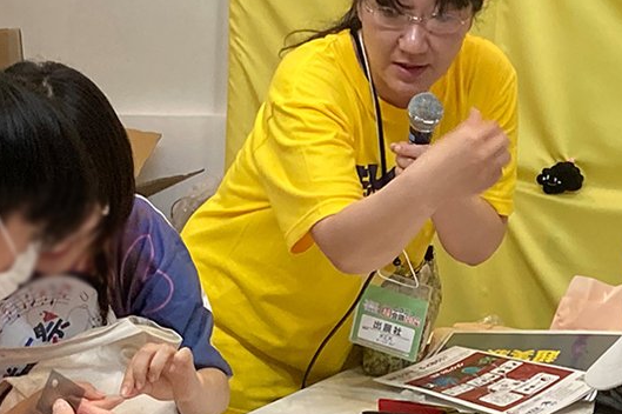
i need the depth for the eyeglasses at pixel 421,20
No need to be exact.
3.0 metres
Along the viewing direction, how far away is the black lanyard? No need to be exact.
3.1 metres
